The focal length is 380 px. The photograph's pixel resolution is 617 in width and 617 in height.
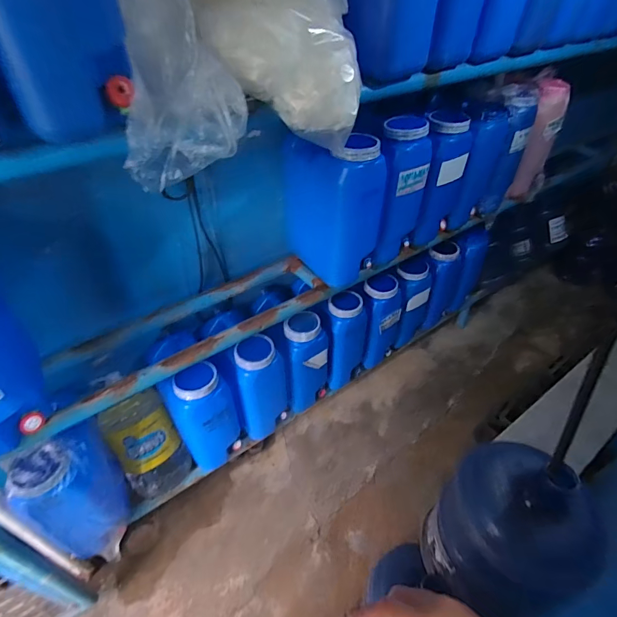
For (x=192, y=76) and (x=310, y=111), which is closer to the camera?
(x=192, y=76)

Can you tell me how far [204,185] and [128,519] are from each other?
99.1 cm

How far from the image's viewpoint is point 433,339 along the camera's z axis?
2040 mm

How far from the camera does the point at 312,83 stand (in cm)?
67.4

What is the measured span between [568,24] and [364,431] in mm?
1636

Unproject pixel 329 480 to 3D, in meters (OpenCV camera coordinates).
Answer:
(0.080, 0.654, 1.443)

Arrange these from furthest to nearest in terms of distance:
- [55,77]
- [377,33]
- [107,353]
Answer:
1. [107,353]
2. [377,33]
3. [55,77]

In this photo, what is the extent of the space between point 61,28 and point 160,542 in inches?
54.40

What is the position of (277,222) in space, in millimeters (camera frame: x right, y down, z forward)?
(-102, -278, 1231)

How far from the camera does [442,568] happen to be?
0.82 m

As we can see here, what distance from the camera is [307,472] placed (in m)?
1.45

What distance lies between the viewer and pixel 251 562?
1240 mm

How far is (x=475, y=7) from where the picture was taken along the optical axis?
907 mm

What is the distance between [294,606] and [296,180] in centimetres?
127.7

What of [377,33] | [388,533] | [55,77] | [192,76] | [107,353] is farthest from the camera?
[388,533]

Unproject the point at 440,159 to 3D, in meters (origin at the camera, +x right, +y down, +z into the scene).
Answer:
(0.396, -0.445, 1.138)

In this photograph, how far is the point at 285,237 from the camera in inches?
48.36

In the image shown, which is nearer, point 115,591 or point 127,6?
point 127,6

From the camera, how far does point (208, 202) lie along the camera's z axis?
3.612 ft

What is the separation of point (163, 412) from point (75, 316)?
0.41 meters

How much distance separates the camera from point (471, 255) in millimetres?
1661

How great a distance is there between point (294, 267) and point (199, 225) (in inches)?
13.17

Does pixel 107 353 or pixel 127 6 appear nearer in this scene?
pixel 127 6
